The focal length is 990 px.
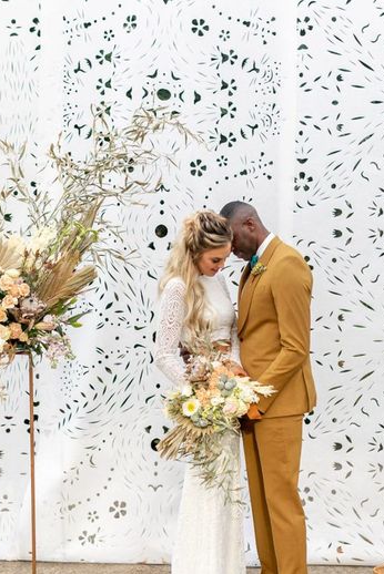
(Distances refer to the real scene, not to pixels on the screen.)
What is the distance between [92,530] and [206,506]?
130cm

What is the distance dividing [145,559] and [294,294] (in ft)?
6.05

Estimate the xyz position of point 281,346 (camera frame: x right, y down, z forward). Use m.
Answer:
(0.35, 0.23, 3.87)

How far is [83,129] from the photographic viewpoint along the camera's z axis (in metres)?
4.95

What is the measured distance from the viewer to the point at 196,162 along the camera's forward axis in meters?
4.92

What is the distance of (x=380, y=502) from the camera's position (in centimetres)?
493

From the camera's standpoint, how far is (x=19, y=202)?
499 cm

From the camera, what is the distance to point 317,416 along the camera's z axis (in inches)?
194

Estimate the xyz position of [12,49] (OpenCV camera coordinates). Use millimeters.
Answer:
(-892, -1186, 4967)

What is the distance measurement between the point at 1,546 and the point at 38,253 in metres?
1.94

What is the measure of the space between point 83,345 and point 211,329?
121 centimetres

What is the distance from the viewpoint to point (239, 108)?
16.0ft

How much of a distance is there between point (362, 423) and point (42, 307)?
1.96 meters

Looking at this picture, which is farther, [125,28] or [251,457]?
[125,28]

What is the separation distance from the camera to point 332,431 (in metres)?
4.94

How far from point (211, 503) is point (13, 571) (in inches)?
56.7

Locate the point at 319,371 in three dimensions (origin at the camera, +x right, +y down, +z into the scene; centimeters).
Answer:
(63, 42, 494)

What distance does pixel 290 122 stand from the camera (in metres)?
4.89

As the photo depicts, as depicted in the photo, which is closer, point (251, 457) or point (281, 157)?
point (251, 457)

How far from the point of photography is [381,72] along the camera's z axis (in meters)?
4.89

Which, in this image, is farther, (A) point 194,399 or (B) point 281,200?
(B) point 281,200
